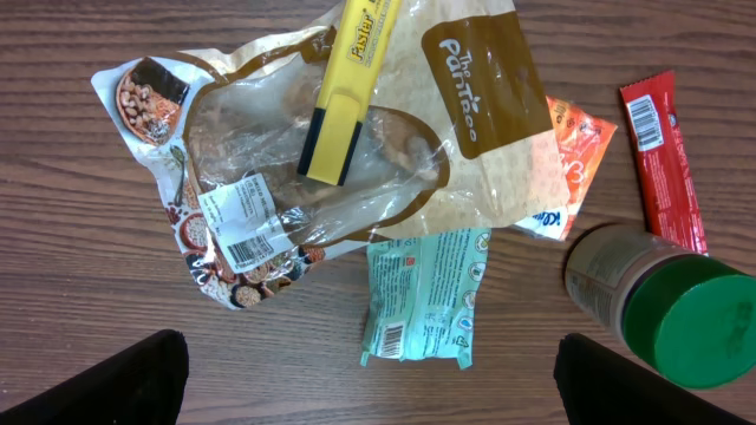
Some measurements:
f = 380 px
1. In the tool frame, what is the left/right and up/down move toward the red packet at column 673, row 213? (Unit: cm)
Right by 20 cm / down by 3 cm.
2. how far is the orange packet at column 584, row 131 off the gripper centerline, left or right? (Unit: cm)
Right by 12 cm.
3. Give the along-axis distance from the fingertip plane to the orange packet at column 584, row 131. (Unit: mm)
145 mm.
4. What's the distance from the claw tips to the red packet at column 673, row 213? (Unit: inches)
10 in.
